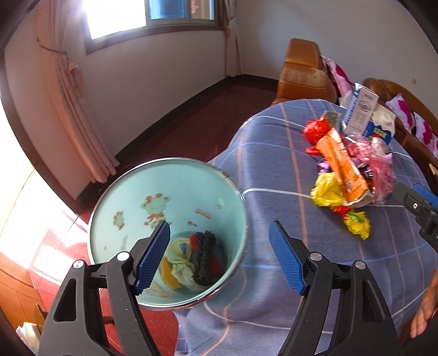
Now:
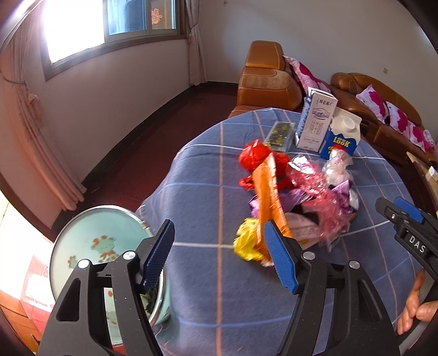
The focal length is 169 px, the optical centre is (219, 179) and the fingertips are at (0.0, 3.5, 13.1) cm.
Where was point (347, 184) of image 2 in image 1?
[391, 159]
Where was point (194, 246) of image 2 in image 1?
[279, 193]
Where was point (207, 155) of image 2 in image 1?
[276, 125]
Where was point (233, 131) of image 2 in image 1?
[292, 111]
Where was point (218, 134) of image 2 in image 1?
[280, 111]
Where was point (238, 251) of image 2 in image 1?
[317, 198]
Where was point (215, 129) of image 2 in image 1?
[276, 108]
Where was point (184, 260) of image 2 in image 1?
[271, 204]
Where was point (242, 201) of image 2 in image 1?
[310, 164]
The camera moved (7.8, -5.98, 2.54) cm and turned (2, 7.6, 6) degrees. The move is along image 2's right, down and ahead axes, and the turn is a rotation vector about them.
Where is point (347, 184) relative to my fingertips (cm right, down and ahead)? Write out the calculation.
Same point in image 1: (391, 159)
Lens distortion: too large to triangulate
Depth by eye ≈ 15.8 cm
Right of the camera ≈ 15.2 cm
Down from the camera ≈ 0.6 cm
From the fingertips = (right, down, depth) − fingertips = (15.2, 0.6, 15.8) − (0.0, 3.5, 13.1) = (15.2, -2.9, 2.7) cm
Is that point where the fingertips would close? no
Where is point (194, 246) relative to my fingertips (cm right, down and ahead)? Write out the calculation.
Same point in image 1: (279, 193)
Lens distortion: too large to triangulate
Depth by eye ≈ 18.2 cm
Right of the camera ≈ -2.9 cm
Down from the camera ≈ 7.7 cm
From the fingertips = (right, down, depth) − fingertips = (-2.9, 7.7, 18.2) − (0.0, 3.5, 13.1) = (-2.9, 4.2, 5.1) cm
Is that point where the fingertips would close? no
